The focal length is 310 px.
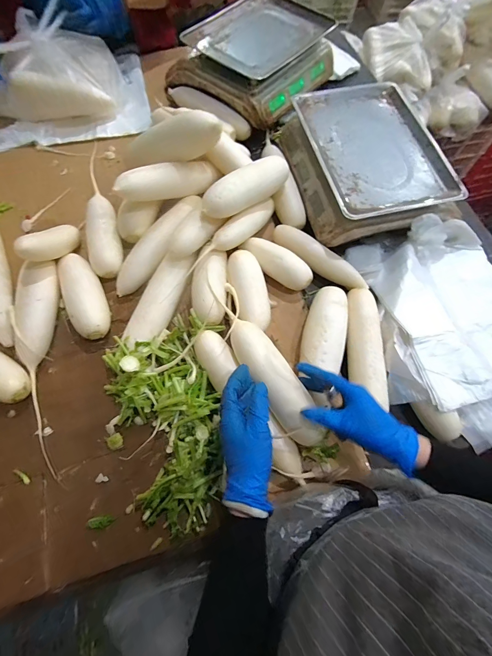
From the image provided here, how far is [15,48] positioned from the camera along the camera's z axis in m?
0.668

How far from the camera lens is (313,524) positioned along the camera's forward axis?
38.1 centimetres

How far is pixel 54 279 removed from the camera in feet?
1.804

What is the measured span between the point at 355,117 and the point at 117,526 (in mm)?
873

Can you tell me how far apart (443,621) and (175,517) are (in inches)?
14.37

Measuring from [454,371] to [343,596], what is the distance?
15.73 inches

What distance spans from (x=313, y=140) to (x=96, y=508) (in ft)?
2.448

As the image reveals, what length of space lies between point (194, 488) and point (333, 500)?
0.198m

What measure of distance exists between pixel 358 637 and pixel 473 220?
0.804 metres

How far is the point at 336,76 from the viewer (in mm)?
858

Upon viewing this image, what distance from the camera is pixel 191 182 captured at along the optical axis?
61.8 cm

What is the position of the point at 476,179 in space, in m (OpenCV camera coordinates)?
(1.099, -0.710, 1.467)

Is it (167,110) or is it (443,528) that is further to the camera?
(167,110)

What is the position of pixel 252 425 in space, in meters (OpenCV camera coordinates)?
(0.007, 0.114, 0.361)

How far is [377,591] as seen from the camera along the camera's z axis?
21.4cm

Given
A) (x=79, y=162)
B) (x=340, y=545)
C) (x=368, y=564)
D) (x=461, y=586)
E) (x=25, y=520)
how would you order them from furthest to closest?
(x=79, y=162), (x=25, y=520), (x=340, y=545), (x=368, y=564), (x=461, y=586)

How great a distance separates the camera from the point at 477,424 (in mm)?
510

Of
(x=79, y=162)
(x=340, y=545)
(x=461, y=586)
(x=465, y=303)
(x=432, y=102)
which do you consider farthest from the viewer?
(x=432, y=102)

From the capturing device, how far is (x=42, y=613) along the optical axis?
46.40 inches

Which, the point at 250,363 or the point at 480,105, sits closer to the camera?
the point at 250,363

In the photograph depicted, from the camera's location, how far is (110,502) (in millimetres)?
468

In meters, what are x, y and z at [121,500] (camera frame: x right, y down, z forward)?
(-0.190, 0.263, 0.469)
